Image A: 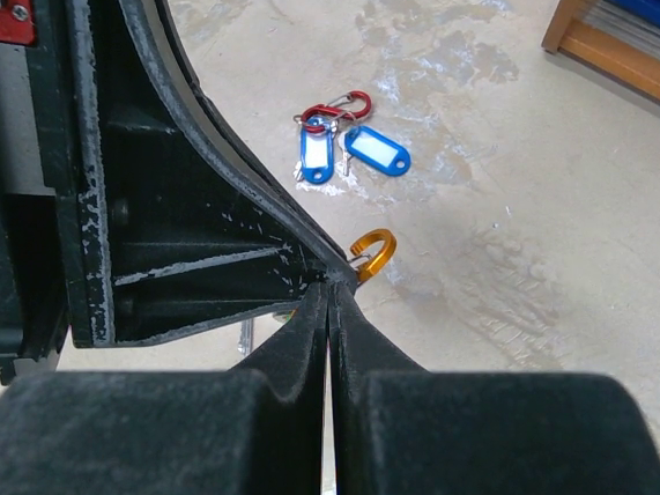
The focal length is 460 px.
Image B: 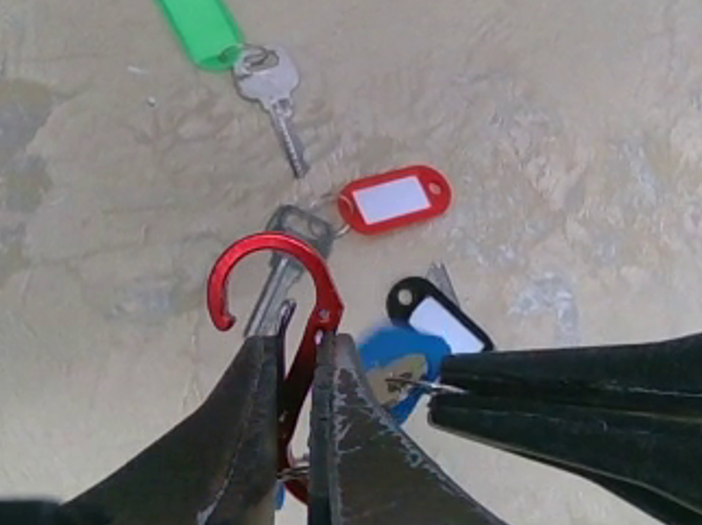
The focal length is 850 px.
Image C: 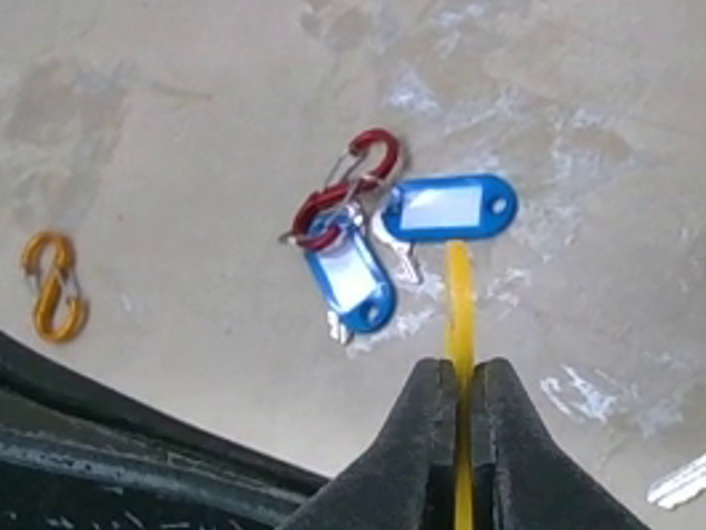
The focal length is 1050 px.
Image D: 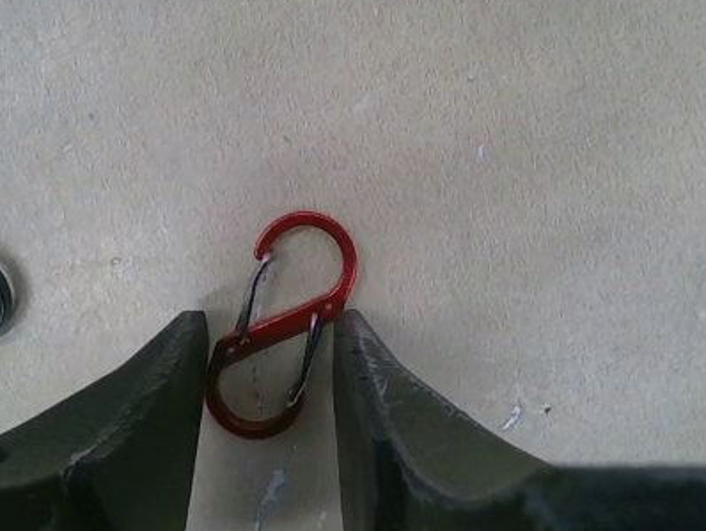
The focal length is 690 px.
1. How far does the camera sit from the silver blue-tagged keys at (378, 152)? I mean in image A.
30.7 cm.
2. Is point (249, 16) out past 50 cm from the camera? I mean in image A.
No.
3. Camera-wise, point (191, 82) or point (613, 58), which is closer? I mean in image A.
Point (191, 82).
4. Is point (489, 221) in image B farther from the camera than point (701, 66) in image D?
Yes.
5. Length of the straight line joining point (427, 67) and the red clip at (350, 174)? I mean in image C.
4.8 cm.
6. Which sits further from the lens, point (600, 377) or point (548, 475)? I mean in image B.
Point (548, 475).
